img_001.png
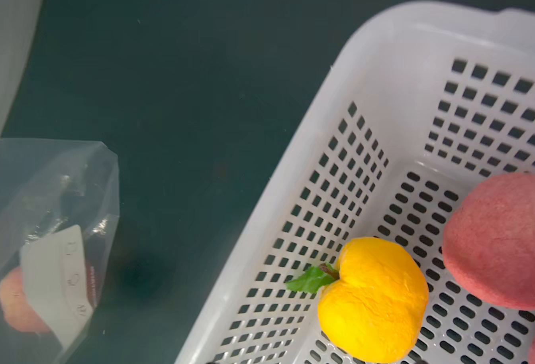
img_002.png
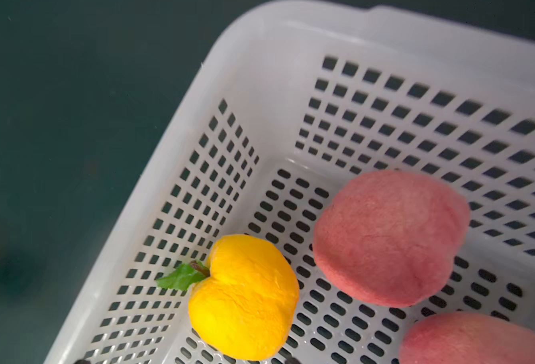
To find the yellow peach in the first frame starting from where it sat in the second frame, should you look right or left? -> right
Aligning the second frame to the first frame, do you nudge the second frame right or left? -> right
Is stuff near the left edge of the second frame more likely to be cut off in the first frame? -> no
